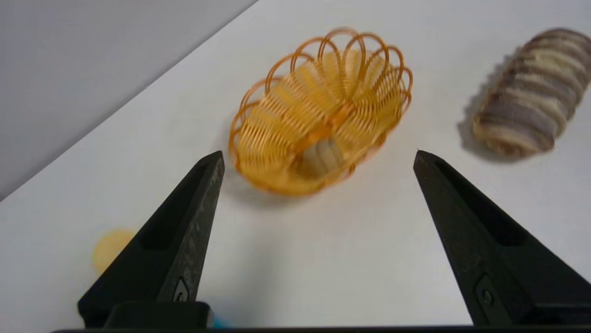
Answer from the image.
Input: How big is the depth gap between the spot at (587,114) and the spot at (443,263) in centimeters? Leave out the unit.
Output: 4.1
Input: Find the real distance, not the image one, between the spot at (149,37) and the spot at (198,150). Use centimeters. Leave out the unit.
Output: 13.1
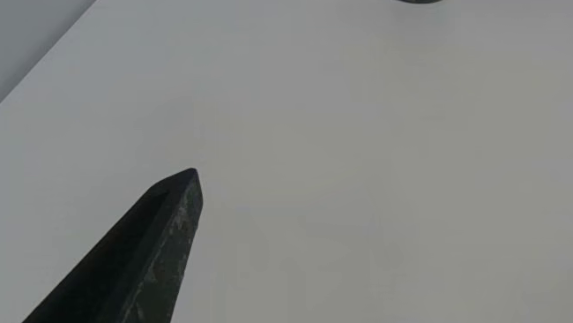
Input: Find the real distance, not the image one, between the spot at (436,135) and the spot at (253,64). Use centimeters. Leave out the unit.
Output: 15.3
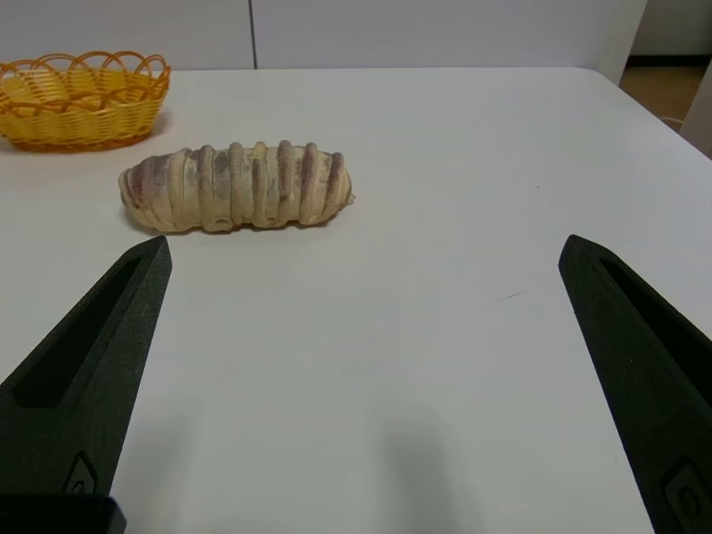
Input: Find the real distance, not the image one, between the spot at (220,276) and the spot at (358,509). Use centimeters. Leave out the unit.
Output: 15.9
